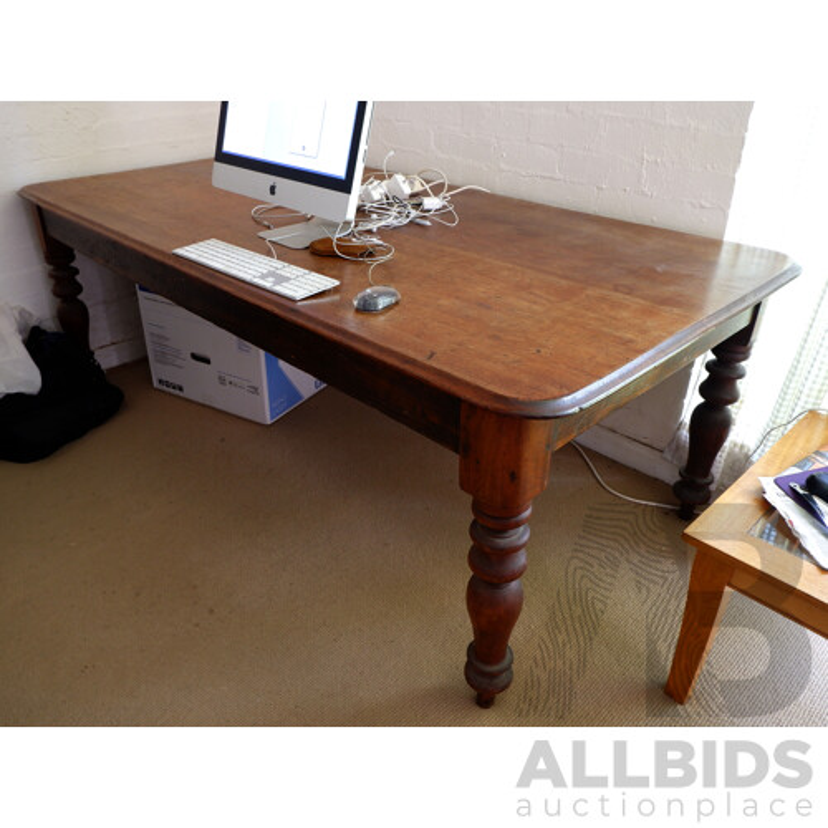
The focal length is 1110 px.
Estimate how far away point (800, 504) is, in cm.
229.4
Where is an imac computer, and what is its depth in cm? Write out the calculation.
Pixel: (295, 161)
Edges: (219, 126), (358, 189)
Apparent span = √((358 - 219)² + (189 - 126)²) = 153 px
Real span ≈ 36.2 cm
Distance from the camera = focal length × real span / apparent span = 1110 × 36.2 / 153 = 262.6 cm
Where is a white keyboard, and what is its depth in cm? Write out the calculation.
Pixel: (257, 269)
Edges: (173, 250), (333, 287)
Apparent span = √((333 - 173)² + (287 - 250)²) = 164 px
Real span ≈ 36.7 cm
Distance from the camera = focal length × real span / apparent span = 1110 × 36.7 / 164 = 248.4 cm
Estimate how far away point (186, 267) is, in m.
2.531
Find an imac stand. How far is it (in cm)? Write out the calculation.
Pixel: (305, 232)
Edges: (260, 237), (351, 226)
Apparent span = √((351 - 260)² + (237 - 226)²) = 92 px
Real span ≈ 22.5 cm
Distance from the camera = focal length × real span / apparent span = 1110 × 22.5 / 92 = 271.5 cm
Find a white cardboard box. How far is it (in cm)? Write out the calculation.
Pixel: (217, 365)
Edges: (141, 322), (297, 404)
Apparent span = √((297 - 141)² + (404 - 322)²) = 176 px
Real span ≈ 53.2 cm
Distance from the camera = focal length × real span / apparent span = 1110 × 53.2 / 176 = 335.5 cm
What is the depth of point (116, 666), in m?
2.518
